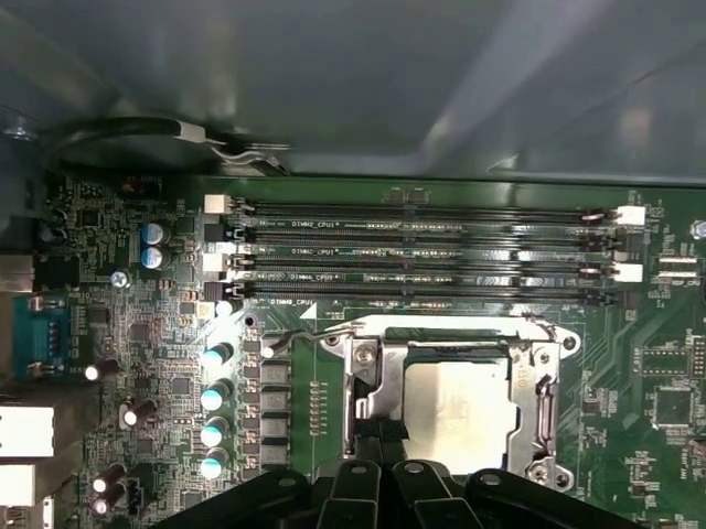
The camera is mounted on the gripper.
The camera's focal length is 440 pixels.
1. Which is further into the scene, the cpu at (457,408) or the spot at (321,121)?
The cpu at (457,408).
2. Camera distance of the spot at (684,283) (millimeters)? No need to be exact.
177 millimetres.
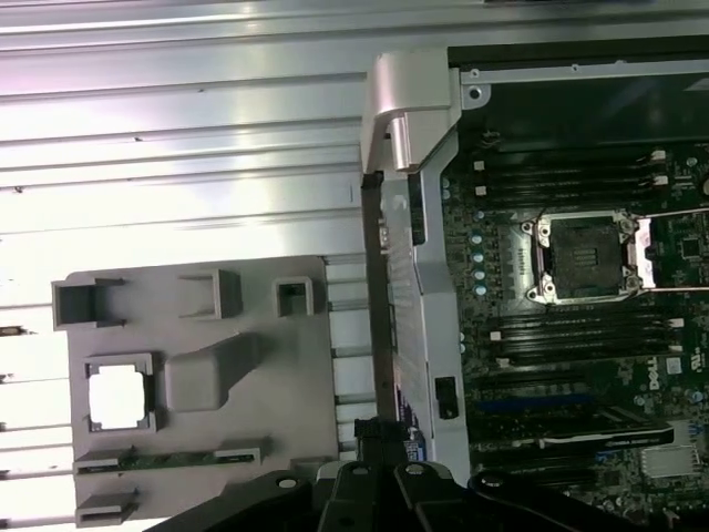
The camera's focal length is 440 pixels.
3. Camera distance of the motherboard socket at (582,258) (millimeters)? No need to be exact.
360 millimetres.
